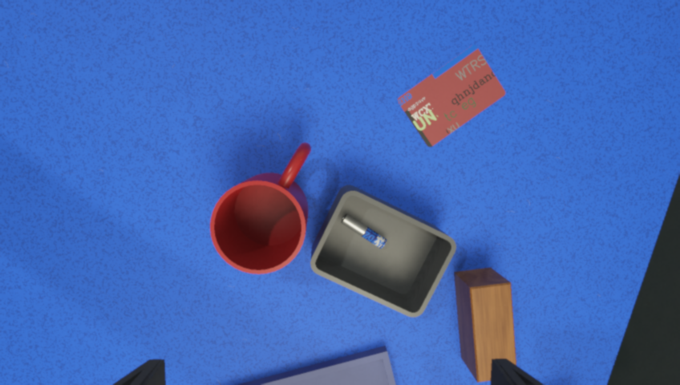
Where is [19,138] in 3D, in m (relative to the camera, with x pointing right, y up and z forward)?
(-0.281, 0.047, 0.386)

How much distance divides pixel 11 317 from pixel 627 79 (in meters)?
0.607

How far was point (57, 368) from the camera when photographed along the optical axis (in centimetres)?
41.1

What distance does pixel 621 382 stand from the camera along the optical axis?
730 mm

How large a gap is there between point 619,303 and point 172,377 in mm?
438

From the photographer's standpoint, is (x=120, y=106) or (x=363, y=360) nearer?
(x=120, y=106)

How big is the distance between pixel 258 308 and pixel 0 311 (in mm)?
235

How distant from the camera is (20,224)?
394 millimetres

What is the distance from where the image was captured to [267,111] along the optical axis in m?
0.393

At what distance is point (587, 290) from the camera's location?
426mm

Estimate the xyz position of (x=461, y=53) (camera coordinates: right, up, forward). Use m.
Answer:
(0.109, 0.125, 0.394)

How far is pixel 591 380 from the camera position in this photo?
437 millimetres

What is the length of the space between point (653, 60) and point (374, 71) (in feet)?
0.842

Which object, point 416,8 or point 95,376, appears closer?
point 416,8

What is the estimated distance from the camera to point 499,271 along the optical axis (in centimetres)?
42.0

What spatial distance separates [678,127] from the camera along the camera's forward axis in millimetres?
412
